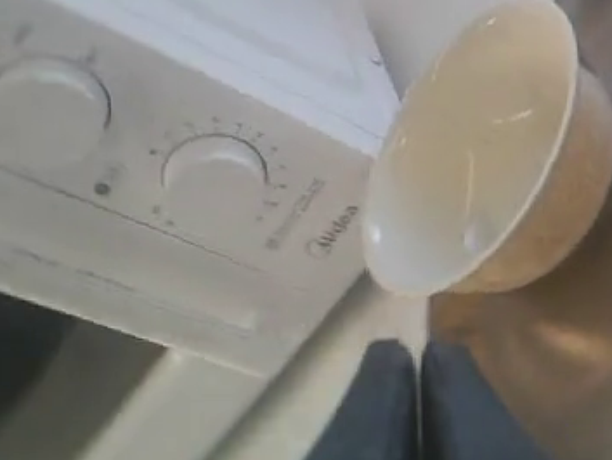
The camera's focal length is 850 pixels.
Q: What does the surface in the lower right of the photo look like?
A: It is a plain brown surface with a lighter, shiny patch.
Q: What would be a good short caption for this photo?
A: Gripper near a bowl and Midea appliance
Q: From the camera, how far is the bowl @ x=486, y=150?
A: 359 millimetres
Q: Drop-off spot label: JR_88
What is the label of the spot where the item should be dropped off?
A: The drop-off spot is labelled JR_88.
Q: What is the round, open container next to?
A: A white appliance with knobs
